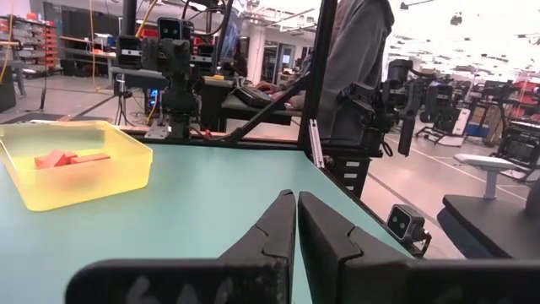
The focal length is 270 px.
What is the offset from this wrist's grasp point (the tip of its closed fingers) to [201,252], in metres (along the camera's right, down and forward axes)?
(-0.088, 0.089, 0.189)

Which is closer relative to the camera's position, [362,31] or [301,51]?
[362,31]

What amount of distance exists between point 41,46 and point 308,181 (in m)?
4.545

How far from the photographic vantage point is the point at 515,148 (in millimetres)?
2952

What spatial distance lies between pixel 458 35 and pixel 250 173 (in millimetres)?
4035

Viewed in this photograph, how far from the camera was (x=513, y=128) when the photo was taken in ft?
9.832

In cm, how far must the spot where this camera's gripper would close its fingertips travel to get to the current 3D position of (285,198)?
1.5

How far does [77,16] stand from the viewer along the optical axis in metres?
3.557

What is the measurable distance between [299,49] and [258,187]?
11.181 feet

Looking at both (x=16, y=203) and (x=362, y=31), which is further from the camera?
(x=362, y=31)

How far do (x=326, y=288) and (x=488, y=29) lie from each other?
4.322 metres

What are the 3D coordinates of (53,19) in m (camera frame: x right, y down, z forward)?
(-2.842, -1.760, 3.510)

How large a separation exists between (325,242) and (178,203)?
34.3 cm

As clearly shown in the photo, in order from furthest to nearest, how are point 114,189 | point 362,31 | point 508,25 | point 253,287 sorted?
point 508,25 > point 362,31 > point 114,189 > point 253,287

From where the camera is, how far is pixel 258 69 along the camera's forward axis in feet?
11.777

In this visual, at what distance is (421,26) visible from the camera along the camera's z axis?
3.495m

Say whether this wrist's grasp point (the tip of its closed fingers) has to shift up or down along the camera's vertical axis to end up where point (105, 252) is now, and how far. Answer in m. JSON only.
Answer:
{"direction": "down", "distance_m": 0.082}

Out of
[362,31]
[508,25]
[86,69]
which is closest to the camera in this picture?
[362,31]

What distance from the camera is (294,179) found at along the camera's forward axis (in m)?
0.490

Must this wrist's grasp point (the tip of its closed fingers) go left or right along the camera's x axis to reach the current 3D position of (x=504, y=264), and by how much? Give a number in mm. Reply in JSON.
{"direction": "right", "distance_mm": 20}

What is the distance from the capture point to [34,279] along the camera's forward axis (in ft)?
0.795

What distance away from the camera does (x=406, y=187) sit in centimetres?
202.7

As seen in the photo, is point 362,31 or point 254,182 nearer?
point 254,182

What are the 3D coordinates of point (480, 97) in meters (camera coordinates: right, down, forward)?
(2.646, -0.725, 3.434)

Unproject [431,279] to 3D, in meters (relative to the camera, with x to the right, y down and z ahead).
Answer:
(0.021, 0.016, 0.035)

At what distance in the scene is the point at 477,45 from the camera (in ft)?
10.956

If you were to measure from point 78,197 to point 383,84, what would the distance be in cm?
79.2
